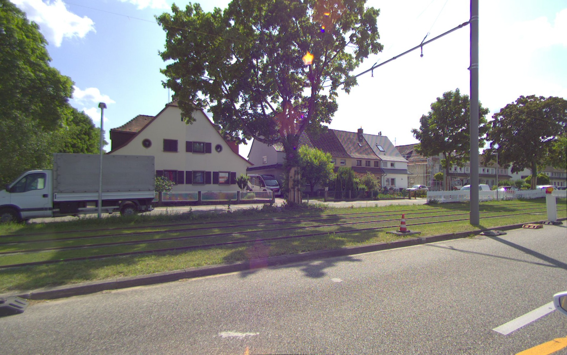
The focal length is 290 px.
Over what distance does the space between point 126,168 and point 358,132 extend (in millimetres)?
43308

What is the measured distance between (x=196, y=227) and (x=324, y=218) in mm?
5541

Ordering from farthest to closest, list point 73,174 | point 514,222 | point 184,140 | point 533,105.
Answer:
point 533,105 > point 184,140 > point 73,174 > point 514,222

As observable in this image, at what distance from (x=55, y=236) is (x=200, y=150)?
21021 millimetres

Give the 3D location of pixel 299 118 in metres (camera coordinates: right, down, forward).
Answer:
(1.00, -4.22, 20.99)

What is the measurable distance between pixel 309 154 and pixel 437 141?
13776 mm

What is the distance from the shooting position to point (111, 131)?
2606 cm

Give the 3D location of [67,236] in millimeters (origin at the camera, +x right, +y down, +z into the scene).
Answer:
(-6216, 1566, 8290)

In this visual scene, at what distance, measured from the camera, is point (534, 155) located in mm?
38196

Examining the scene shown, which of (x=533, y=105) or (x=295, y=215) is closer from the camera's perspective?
(x=295, y=215)

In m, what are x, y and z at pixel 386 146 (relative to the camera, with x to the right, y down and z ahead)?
(17.89, -5.57, 51.66)

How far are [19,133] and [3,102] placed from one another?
32.8 feet

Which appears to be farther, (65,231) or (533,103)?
(533,103)

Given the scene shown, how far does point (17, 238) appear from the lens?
785 centimetres

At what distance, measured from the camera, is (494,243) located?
751 centimetres

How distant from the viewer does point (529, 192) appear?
110 feet

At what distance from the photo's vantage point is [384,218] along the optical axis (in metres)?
13.0

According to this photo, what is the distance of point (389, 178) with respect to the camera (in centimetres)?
4927

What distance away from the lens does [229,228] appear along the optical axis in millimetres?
9994

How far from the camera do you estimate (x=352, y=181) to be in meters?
30.8

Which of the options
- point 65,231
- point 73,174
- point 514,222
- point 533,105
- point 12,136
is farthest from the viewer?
point 533,105

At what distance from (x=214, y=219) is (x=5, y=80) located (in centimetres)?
1038

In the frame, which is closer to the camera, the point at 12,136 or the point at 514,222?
the point at 514,222
